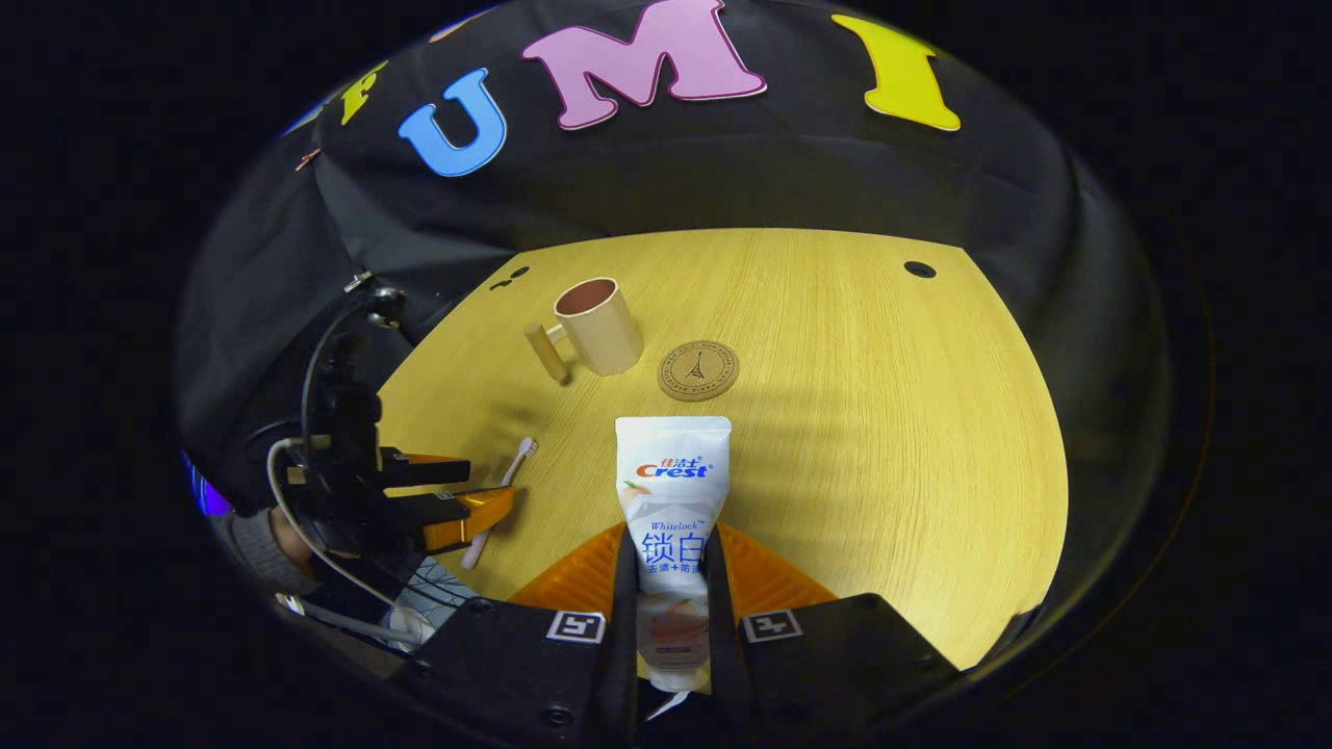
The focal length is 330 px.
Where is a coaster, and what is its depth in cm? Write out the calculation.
Pixel: (700, 367)
Edge pixels: (659, 371), (737, 371)
Apparent size = 737 - 659 = 78 px
True size: about 8.6 cm
Depth = focal length * true size / apparent size = 330 * 8.6 / 78 = 36.4 cm
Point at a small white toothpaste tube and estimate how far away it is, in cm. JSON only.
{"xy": [672, 461], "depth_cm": 14.0}
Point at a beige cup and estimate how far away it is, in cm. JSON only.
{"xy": [598, 326], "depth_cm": 34.7}
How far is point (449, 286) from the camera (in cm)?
88.0
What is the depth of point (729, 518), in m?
0.24
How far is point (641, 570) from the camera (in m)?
0.11
